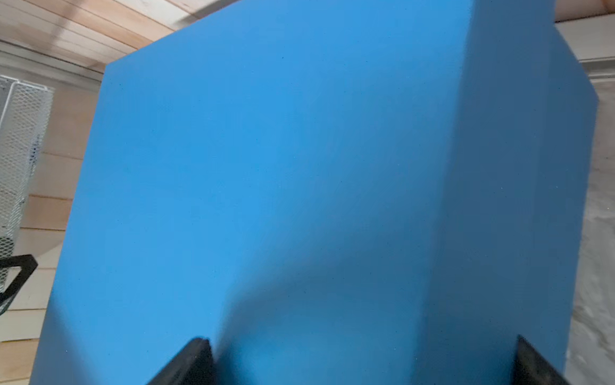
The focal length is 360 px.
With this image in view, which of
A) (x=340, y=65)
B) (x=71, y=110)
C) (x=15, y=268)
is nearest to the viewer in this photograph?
(x=340, y=65)

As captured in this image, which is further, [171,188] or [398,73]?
[171,188]

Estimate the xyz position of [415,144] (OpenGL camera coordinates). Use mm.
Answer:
(22, 9, -69)

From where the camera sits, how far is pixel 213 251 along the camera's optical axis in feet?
0.389

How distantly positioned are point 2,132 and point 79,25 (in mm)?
251

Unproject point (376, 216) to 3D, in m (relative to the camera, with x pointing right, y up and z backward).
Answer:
(0.015, -0.004, -0.074)

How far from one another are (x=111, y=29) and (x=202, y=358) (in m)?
0.428

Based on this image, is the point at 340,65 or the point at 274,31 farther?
the point at 274,31

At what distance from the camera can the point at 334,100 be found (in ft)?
0.289

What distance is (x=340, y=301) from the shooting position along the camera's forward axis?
0.078 m

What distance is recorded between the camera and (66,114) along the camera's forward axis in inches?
25.58

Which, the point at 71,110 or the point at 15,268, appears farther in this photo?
the point at 71,110

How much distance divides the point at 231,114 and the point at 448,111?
0.266ft

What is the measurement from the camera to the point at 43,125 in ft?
1.984

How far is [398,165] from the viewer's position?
0.072 meters

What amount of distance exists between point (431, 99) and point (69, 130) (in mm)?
727

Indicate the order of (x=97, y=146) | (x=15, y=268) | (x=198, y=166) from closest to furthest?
(x=198, y=166) < (x=97, y=146) < (x=15, y=268)

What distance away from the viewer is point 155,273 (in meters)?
0.148

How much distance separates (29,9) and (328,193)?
1.620 ft

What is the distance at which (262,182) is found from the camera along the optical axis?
105 mm

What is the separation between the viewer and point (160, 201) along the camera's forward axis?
6.15 inches

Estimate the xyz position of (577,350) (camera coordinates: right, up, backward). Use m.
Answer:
(0.105, -0.057, -0.131)

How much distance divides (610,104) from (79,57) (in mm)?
679
